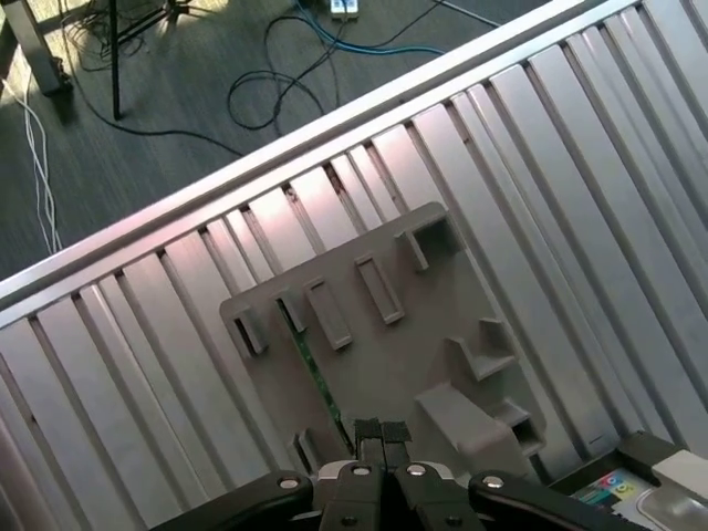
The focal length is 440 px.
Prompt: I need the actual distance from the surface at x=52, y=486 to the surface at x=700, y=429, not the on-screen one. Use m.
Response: 0.552

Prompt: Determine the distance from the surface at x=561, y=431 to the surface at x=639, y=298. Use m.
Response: 0.135

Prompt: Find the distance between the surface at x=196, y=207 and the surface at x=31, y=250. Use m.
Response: 1.099

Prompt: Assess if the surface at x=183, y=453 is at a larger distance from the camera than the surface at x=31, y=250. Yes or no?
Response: no

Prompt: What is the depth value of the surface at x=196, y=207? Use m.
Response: 0.374

